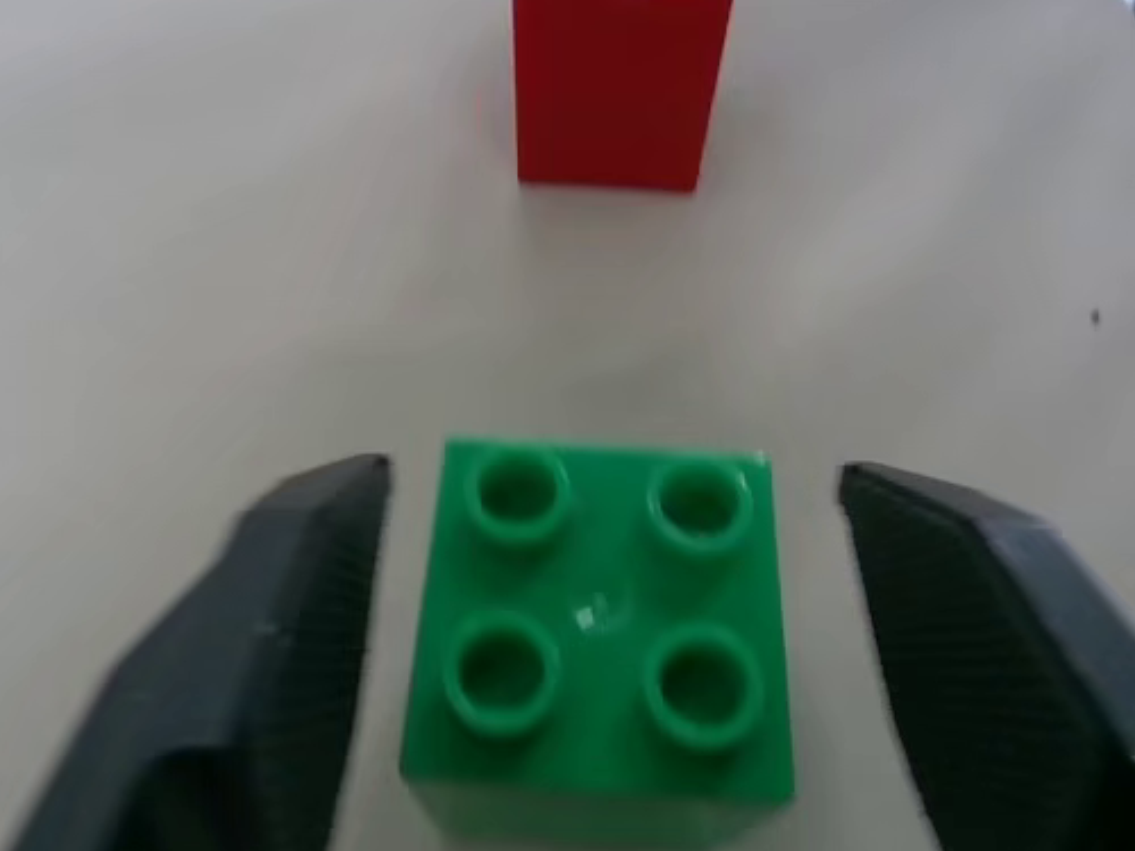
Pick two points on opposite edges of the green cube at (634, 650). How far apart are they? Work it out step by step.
Actual size: about 3.4 cm
Edge pixels: (418, 638), (785, 659)
Size in the image = sqrt((785 - 418)^2 + (659 - 638)^2) = 368 px
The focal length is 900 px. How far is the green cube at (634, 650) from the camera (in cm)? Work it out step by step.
Depth = focal length * actual size / size in the image = 900 * 3.4 / 368 = 8.3 cm
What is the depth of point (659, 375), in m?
0.141
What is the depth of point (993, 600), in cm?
7.1
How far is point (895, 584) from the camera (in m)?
0.089
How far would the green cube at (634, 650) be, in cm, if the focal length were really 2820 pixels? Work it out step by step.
Depth = focal length * actual size / size in the image = 2820 * 3.4 / 368 = 26.1 cm
